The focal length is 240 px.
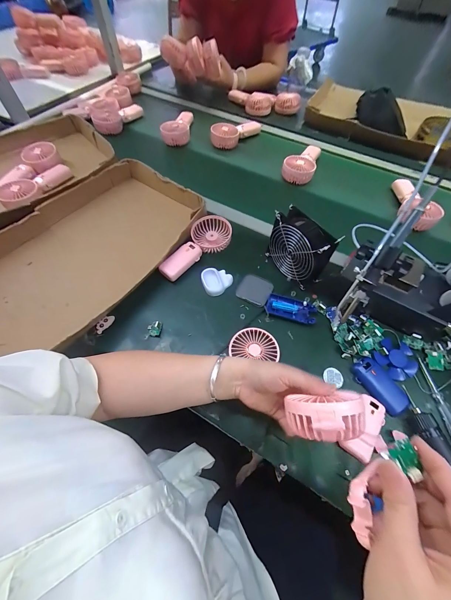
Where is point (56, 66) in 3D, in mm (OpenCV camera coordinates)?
(-619, -858, 899)

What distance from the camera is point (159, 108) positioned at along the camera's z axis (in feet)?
2.596

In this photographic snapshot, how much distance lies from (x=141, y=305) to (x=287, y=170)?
0.529 meters

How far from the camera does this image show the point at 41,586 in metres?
0.158

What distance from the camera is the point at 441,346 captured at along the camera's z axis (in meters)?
0.435

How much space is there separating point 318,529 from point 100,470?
0.370m

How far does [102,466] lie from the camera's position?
24.5 centimetres

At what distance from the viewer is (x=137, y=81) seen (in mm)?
870

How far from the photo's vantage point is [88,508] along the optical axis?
20.7 cm

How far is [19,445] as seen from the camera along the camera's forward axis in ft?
0.708

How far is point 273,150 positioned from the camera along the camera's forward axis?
28.97 inches

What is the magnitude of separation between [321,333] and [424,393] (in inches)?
7.15

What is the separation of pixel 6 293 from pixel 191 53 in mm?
912

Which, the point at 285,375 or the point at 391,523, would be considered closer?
the point at 391,523

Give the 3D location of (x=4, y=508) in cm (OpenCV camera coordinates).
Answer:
(-15.9, 15.0, 17.6)

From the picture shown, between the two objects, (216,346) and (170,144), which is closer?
(216,346)

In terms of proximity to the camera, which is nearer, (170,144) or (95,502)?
(95,502)

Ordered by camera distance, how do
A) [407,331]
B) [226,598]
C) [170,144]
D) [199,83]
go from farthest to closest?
[199,83] → [170,144] → [407,331] → [226,598]

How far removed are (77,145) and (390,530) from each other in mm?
974

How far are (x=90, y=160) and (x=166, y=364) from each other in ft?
2.281

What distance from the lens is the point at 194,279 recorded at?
1.662 ft

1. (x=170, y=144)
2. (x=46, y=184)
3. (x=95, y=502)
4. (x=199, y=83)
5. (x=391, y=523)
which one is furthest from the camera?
(x=199, y=83)

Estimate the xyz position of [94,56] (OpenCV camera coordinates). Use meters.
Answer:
(-0.513, -0.953, 0.956)
